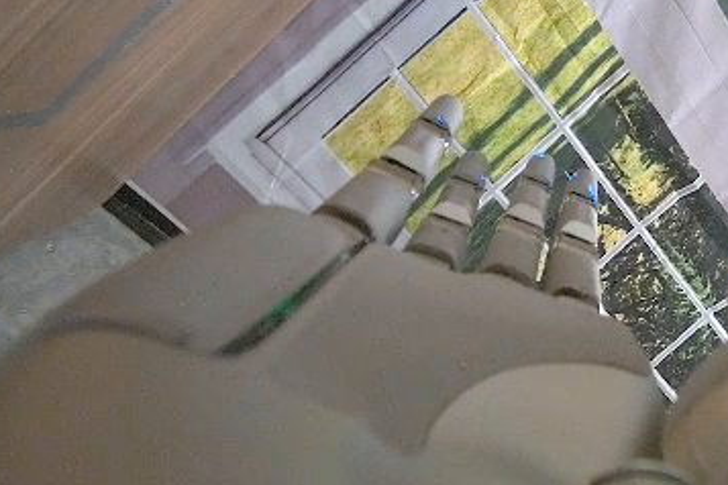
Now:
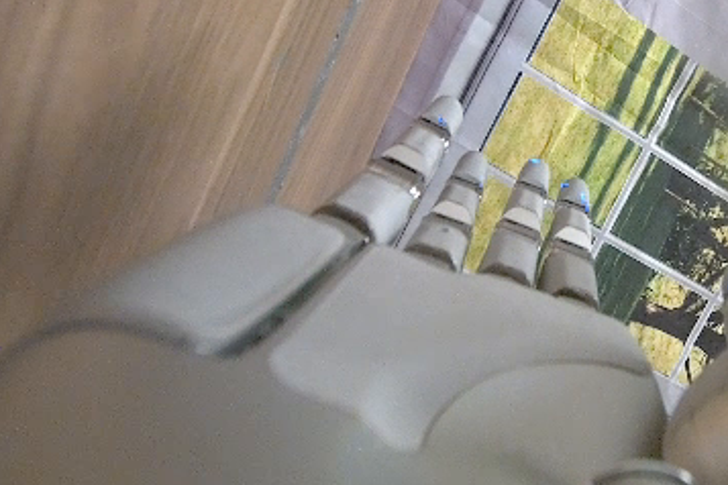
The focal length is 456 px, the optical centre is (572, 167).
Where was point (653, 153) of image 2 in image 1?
[564, 135]
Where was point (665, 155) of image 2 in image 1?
[575, 141]
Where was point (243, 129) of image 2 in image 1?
out of view
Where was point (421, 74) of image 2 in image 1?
out of view
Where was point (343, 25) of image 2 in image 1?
out of view
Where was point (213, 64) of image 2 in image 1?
out of view
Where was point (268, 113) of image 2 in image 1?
out of view
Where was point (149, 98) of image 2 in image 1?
out of view
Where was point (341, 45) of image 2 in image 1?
out of view
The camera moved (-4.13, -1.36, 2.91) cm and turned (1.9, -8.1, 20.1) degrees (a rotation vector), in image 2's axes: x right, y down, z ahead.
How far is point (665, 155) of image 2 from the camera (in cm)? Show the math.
Match in image 1: (575, 141)
Lens distortion: small
With the camera's turn undone = (575, 141) rotated by (-1.9, 8.1, -20.1) degrees = (632, 145)
Shift in x = 632 - 665 = -33 px
Pixels from centre = 632 - 572 = 60 px
Depth = (focal length × move right - pixels from centre × move ahead) / shift = (456 × (-4.13) - 60 × 2.91) / (-33) = (-1883.28 - 174.6) / (-33) = -2057.88 / (-33) = 62.4 cm
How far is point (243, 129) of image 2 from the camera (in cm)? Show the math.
Match in image 1: out of view, so can't triangulate
Depth ≈ 25.7 cm
